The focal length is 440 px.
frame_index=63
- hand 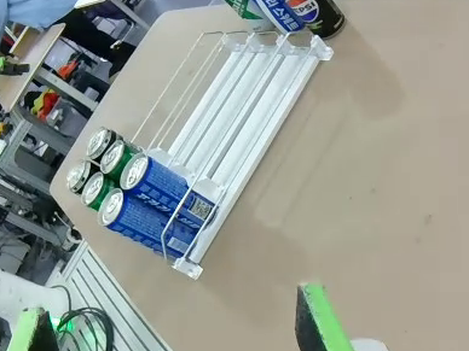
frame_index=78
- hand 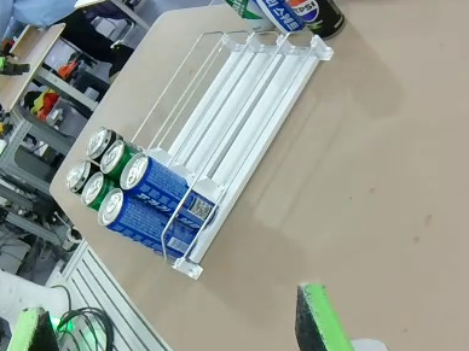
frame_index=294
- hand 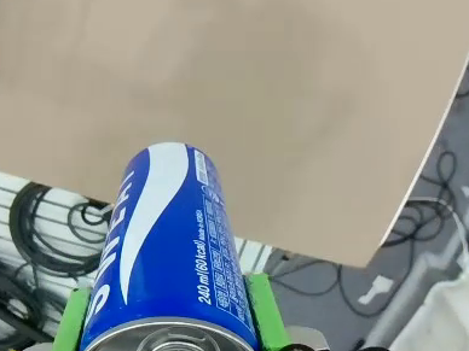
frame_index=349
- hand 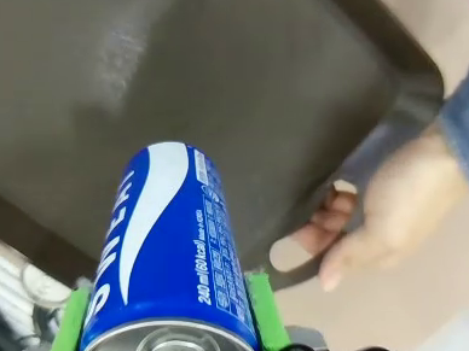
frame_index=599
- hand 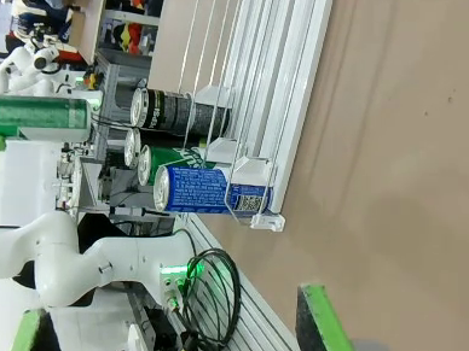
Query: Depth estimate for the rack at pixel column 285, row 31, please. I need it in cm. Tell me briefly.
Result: Roughly 53.4 cm.
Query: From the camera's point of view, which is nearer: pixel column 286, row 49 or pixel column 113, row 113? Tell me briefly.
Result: It's pixel column 286, row 49.
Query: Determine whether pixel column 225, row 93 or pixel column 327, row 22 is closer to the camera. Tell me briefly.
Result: I'd say pixel column 327, row 22.
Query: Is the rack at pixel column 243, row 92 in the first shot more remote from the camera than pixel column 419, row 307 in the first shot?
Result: Yes.
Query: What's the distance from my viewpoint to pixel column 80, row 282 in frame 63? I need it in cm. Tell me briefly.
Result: 106.2 cm, roughly.
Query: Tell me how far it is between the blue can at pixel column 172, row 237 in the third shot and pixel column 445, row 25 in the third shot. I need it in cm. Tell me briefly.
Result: roughly 41.7 cm
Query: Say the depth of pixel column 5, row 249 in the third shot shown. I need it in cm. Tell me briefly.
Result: 64.4 cm, roughly.
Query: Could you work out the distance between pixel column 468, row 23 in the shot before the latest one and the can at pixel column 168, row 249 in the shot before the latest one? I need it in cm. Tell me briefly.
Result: roughly 47.3 cm
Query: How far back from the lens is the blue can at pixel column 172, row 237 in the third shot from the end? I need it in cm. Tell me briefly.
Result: 12.9 cm or so.
